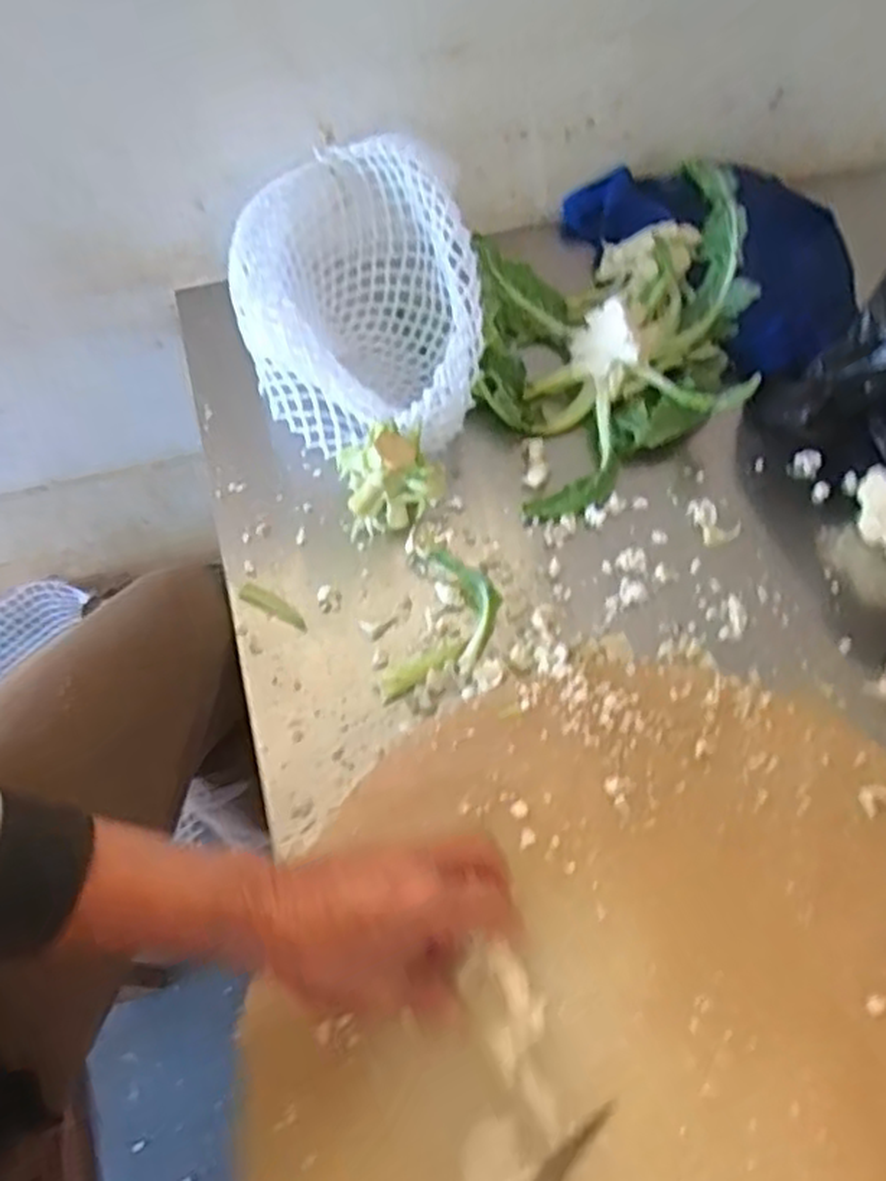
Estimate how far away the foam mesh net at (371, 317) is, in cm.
60.4
